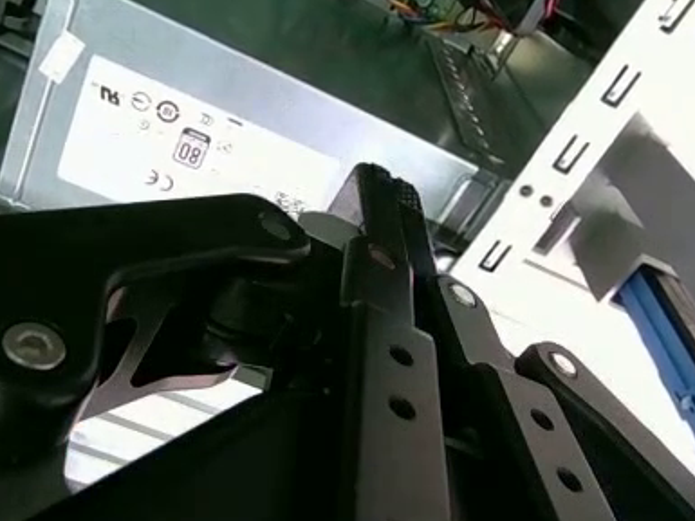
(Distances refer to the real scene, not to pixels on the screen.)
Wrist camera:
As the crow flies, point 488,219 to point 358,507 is 6.1 inches.
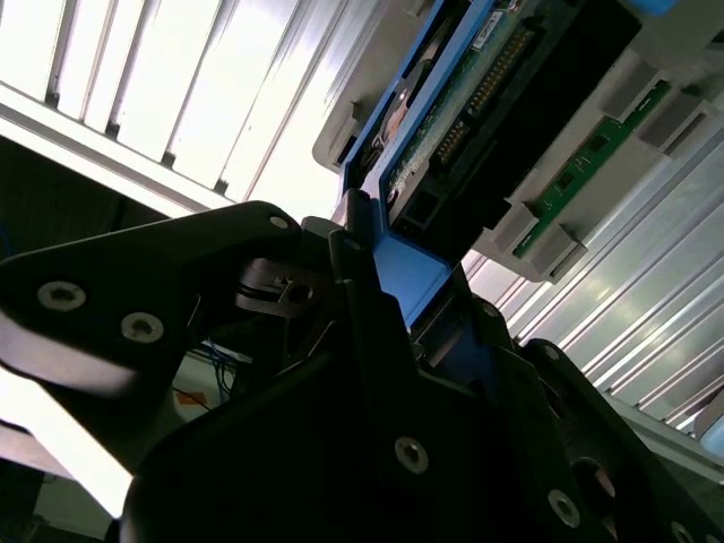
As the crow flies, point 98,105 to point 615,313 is 16.8 inches.
